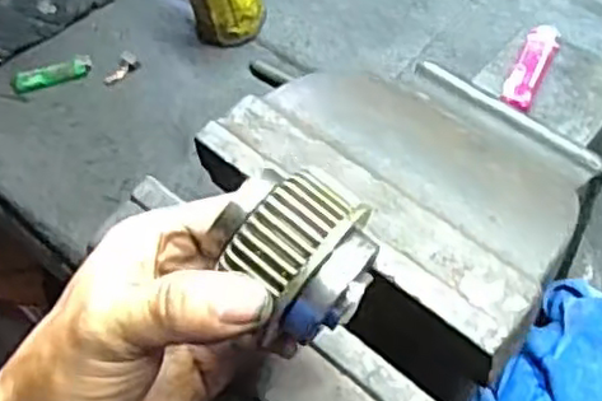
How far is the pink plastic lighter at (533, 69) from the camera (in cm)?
60.4
